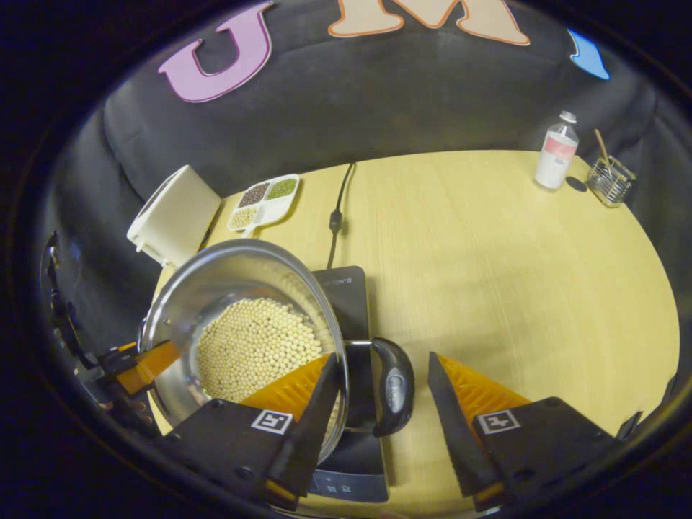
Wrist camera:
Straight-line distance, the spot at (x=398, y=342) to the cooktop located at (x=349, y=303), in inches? About 3.2 inches.
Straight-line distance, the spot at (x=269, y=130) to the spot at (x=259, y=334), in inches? About 16.3 inches.
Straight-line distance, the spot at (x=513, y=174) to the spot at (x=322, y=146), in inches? About 15.6 inches.
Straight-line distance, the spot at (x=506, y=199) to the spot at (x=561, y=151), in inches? About 6.0 inches.
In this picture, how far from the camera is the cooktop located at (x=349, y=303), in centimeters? About 22.3 centimeters.
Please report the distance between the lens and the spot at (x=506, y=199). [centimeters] About 31.3 centimeters.
